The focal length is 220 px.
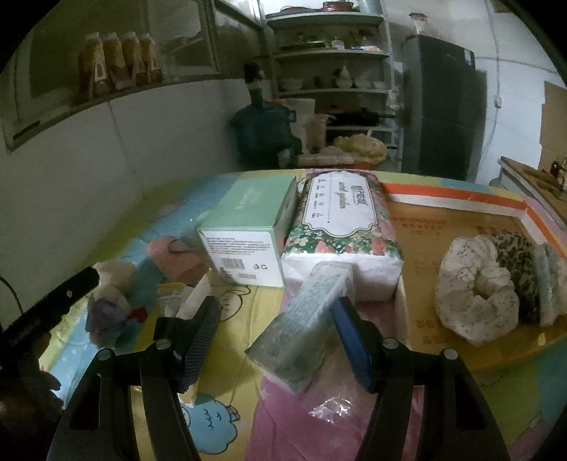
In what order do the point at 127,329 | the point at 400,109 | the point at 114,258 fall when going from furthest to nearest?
the point at 400,109, the point at 114,258, the point at 127,329

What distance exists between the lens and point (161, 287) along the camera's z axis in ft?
0.591

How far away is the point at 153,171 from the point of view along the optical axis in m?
0.481

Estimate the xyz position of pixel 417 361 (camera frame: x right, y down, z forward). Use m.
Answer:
(0.055, 0.047, 0.063)

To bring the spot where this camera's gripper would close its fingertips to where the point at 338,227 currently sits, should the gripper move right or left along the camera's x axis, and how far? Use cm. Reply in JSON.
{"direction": "right", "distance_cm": 4.1}

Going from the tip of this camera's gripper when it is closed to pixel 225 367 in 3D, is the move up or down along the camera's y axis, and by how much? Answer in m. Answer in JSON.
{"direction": "down", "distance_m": 0.058}

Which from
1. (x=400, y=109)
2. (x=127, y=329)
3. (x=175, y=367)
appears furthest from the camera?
(x=400, y=109)

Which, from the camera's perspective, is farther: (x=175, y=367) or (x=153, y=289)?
(x=153, y=289)

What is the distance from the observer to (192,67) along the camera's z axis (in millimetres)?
674

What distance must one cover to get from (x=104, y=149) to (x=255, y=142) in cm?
68.4

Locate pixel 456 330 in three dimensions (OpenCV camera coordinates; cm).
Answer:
(12.9, 6.4, 10.9)

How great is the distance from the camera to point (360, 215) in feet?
0.520

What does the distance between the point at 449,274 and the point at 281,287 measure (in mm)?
149

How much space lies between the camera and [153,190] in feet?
1.561

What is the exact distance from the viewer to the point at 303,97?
1.681 metres

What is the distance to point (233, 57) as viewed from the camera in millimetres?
1007

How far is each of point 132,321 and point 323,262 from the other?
0.201m

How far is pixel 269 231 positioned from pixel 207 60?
1150mm

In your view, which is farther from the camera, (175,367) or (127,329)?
(127,329)

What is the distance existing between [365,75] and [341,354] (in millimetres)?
2039

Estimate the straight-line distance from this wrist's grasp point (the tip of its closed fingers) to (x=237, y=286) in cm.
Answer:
8.1

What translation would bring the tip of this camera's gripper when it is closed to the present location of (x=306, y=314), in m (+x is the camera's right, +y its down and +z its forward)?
(0.013, 0.002, -0.018)

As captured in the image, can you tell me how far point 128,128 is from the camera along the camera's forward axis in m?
0.372

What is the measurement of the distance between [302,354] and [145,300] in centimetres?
19.0

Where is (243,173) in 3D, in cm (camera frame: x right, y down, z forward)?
(-7.2, -13.8, 42.4)

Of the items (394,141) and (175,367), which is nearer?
(175,367)

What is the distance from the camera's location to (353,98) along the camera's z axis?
162.5 centimetres
